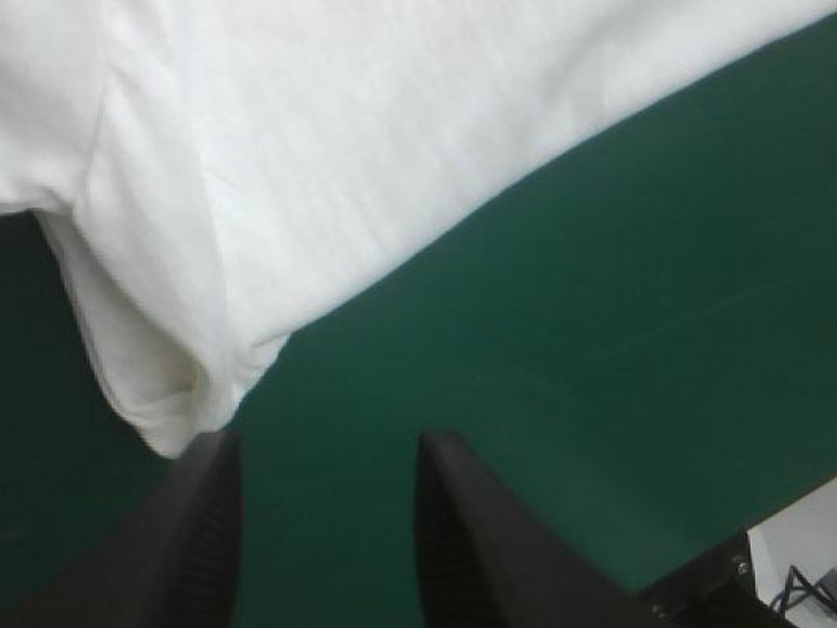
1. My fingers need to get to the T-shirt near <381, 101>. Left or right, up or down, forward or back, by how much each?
Right: 12 mm / up: 48 mm / forward: 80 mm.
